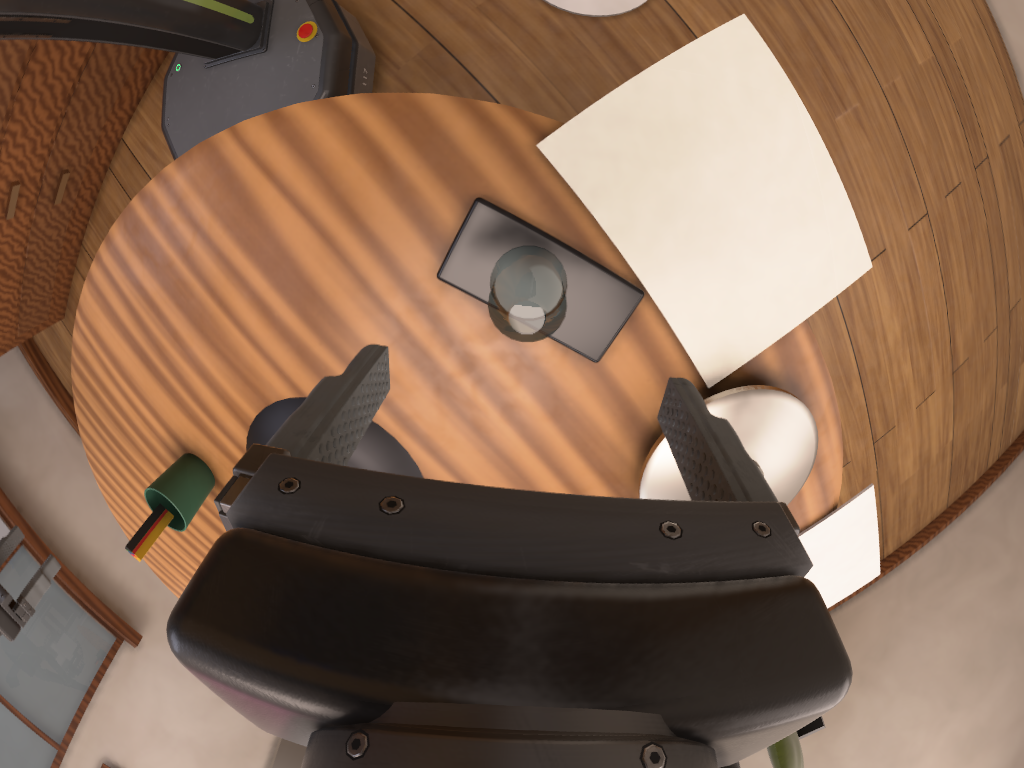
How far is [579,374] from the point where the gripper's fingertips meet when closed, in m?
0.186

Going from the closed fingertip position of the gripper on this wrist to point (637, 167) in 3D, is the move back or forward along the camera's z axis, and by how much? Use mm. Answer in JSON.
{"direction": "forward", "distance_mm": 93}

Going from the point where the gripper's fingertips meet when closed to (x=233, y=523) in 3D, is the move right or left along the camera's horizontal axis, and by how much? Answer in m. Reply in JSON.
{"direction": "left", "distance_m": 0.056}

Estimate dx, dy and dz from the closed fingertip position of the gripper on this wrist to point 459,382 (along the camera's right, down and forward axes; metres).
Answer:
(-0.051, -0.001, 0.188)

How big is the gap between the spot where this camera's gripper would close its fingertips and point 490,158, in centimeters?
19.0

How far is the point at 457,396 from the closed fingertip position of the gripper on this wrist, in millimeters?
202

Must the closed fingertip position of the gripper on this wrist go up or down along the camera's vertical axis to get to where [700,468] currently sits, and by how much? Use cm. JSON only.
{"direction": "down", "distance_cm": 2.7}

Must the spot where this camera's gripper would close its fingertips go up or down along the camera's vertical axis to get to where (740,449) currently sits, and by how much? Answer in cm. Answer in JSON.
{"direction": "down", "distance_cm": 2.1}

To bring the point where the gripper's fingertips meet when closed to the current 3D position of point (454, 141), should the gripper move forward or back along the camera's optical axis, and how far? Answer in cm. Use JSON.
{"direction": "forward", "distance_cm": 9.7}

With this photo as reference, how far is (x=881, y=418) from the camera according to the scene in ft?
3.883

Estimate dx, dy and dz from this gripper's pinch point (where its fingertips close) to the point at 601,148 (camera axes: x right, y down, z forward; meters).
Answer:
(0.055, -0.161, 0.089)

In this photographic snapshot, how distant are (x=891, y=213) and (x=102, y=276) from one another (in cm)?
178.7

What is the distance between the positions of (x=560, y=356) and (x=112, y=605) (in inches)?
92.35

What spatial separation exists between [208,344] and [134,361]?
151 millimetres

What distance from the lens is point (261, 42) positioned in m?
0.542

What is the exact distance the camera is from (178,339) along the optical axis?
34.6cm

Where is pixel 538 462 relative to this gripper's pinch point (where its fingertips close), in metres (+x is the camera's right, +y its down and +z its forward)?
(0.019, 0.074, 0.224)

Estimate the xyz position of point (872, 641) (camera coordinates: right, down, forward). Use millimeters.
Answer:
(1987, 1419, 1381)

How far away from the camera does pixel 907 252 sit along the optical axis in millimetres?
890

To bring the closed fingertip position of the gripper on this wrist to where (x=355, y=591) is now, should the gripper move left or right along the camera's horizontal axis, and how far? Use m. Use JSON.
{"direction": "left", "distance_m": 0.029}
